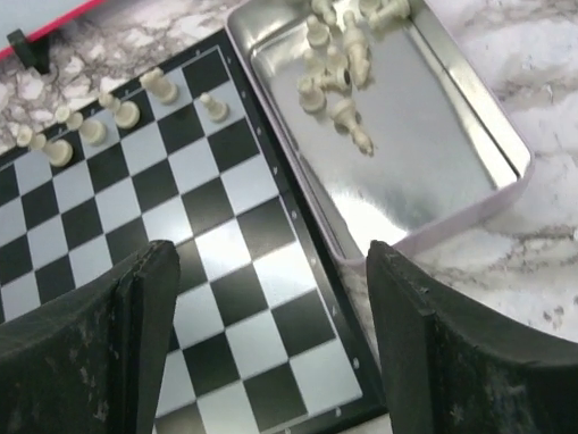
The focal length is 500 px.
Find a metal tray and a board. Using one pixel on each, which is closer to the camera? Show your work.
Metal tray: at (446, 168), depth ≈ 30.5 cm
Board: at (186, 181), depth ≈ 34.1 cm
Comparison: 30.5 < 34.1
Closer to the camera: metal tray
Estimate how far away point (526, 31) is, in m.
0.317
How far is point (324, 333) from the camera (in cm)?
28.6
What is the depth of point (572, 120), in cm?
29.3
